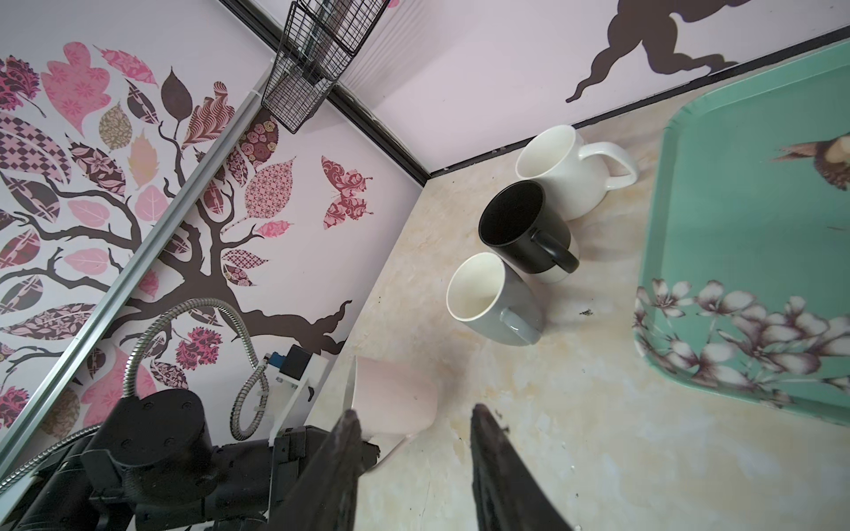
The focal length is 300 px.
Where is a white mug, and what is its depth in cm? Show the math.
Pixel: (568, 178)
Opposite edges: (541, 133), (604, 194)
Size in pixels = sqrt((604 - 541)^2 + (194 - 133)^2) = 88 px
True size: about 10.9 cm
Distance = focal length * true size / size in pixels = 300 * 10.9 / 88 = 37.2 cm
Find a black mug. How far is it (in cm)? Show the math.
Pixel: (538, 255)
Opposite edges: (499, 193), (554, 281)
Size in pixels = sqrt((554 - 499)^2 + (281 - 193)^2) = 104 px
True size: about 12.5 cm
Distance = focal length * true size / size in pixels = 300 * 12.5 / 104 = 36.1 cm
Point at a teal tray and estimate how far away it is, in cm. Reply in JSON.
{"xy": [742, 323], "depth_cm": 22.8}
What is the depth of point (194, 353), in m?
0.64
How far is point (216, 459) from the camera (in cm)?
27.2
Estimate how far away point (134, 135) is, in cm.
57.8
